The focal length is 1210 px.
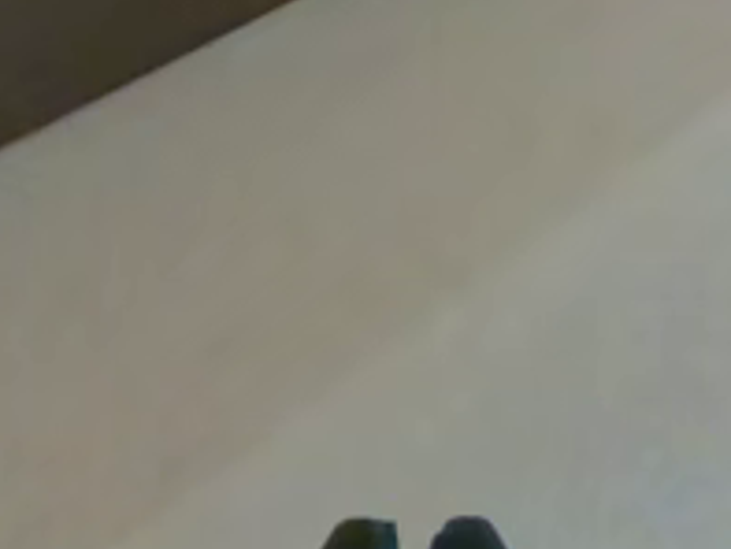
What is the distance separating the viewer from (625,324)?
0.159 meters

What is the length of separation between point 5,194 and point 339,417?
0.077 meters

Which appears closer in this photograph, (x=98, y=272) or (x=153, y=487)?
(x=153, y=487)

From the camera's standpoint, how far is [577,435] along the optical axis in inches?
5.84

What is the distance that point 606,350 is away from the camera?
6.16 inches

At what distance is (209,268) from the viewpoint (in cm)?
17.6

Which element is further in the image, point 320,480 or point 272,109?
point 272,109

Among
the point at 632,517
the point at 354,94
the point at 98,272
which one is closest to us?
the point at 632,517

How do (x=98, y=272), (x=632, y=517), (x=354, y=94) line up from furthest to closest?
1. (x=354, y=94)
2. (x=98, y=272)
3. (x=632, y=517)

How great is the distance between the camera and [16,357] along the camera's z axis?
0.167m

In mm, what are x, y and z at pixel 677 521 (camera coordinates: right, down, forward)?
(36, 28, 141)

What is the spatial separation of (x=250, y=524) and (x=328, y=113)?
0.276 ft

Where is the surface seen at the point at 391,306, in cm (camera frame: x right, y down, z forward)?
(0.4, 0.4, 16.4)

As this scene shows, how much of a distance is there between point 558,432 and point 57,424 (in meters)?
0.063

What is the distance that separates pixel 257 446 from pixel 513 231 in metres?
0.049

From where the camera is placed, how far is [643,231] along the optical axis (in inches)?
6.70

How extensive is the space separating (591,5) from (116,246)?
9.8cm

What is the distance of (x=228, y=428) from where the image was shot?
0.152m

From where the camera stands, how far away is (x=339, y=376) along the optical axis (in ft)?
0.512

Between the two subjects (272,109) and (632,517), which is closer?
(632,517)

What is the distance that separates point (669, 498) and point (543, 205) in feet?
0.164

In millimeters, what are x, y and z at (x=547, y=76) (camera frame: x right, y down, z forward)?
(31, -34, 204)

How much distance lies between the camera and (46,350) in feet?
0.549
